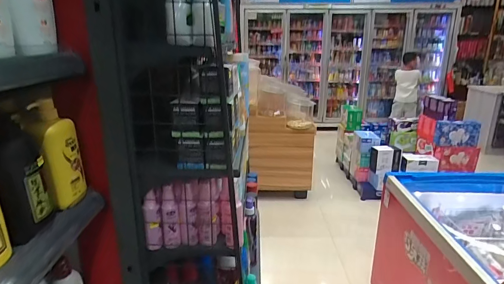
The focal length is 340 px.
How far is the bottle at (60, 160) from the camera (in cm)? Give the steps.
Opposite edges: (41, 99), (77, 203)
Real span ≈ 20.4 cm
Span in the image = √((77 − 41)² + (203 − 99)²) = 110 px
Depth = focal length × real span / span in the image = 340 × 20.4 / 110 = 63.1 cm
